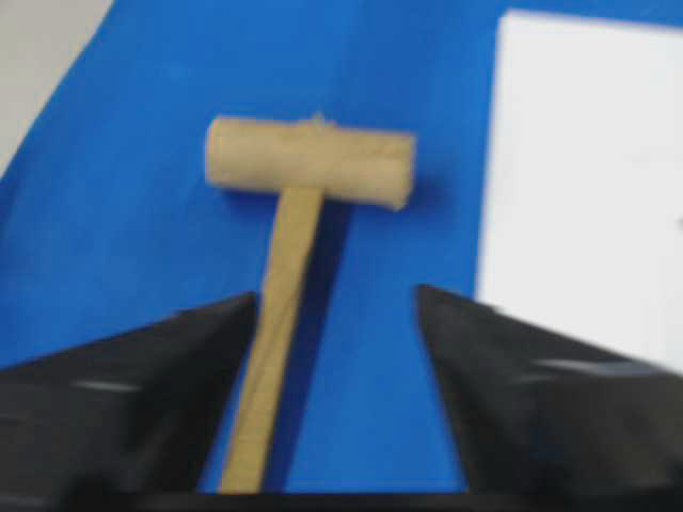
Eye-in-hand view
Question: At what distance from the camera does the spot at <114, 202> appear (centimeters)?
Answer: 40.3 centimeters

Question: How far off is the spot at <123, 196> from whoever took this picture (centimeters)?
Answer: 40.6 centimeters

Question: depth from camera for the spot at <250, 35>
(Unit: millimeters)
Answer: 486 millimeters

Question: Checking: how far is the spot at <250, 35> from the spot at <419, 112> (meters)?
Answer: 0.140 meters

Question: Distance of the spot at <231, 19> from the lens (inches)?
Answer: 19.6 inches

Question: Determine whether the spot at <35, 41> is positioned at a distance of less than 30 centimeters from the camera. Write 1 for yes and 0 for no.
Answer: 0

